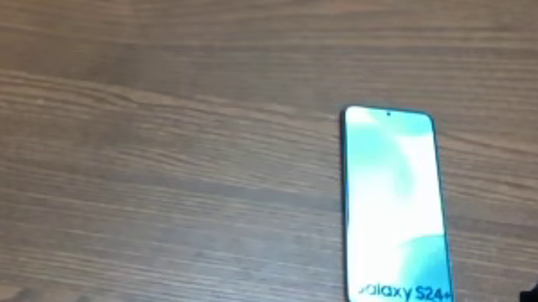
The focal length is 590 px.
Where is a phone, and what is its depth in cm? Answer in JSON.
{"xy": [394, 205], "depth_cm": 43.9}
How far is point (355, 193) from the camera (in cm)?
44.1
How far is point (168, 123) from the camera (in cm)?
45.7
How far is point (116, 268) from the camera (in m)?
0.401
